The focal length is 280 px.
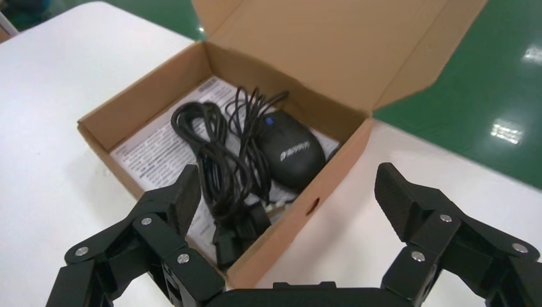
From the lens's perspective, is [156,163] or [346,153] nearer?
[346,153]

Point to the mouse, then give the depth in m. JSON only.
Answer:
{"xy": [290, 150], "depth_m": 0.242}

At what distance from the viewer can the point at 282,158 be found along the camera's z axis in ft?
0.79

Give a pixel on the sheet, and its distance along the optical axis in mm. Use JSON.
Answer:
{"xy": [160, 154], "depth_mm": 304}

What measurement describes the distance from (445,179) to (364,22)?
0.17 meters

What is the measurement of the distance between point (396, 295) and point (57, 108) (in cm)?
46.2

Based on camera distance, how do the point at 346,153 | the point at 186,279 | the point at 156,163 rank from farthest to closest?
the point at 156,163
the point at 346,153
the point at 186,279

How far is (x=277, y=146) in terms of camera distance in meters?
0.25

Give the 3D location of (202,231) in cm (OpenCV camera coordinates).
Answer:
(-6.1, 6.6, 24.4)

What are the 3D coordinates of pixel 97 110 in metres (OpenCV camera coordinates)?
(-0.180, -0.047, 0.284)

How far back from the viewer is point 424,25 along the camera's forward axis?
24.8 cm

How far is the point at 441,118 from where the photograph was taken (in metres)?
0.28

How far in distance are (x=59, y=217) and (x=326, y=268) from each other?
0.27 metres

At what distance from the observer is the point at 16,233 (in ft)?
0.91

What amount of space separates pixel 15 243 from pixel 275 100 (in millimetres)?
297

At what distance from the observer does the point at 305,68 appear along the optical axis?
0.28 m

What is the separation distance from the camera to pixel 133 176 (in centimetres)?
29.3

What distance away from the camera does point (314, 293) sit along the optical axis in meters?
0.07

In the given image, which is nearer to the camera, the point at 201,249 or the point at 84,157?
the point at 201,249
